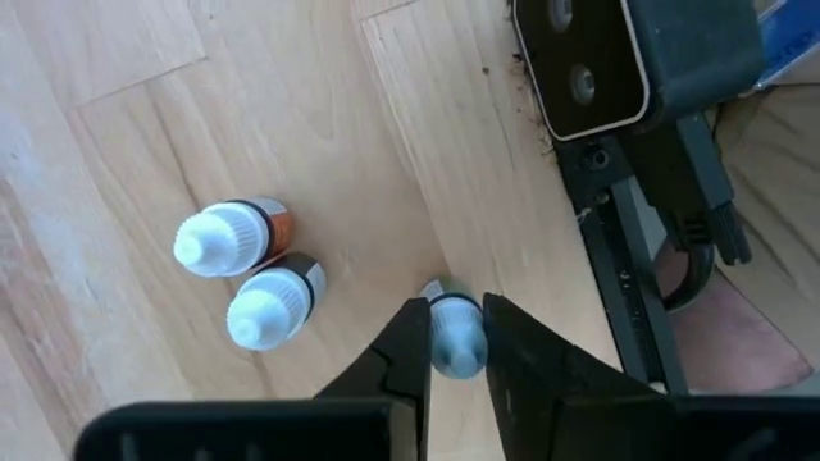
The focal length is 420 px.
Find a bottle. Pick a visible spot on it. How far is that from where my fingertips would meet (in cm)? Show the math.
Where the fingertips would meet: pixel (451, 307), depth ~ 11.0 cm
Bottle: pixel (235, 236), depth ~ 9.1 cm
Ahead = object depth - fingertip depth = 9.1 - 11.0 = -1.9 cm
Right of the fingertips ~ -4.9 cm
Down from the fingertips ~ -1.9 cm
Straight-line distance = sqrt(ahead**2 + right**2 + down**2) = sqrt((-1.9)**2 + (-4.9)**2 + (-1.9)**2) = 5.6 cm
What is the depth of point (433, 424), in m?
0.141
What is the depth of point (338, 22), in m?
0.124
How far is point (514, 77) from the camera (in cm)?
12.9
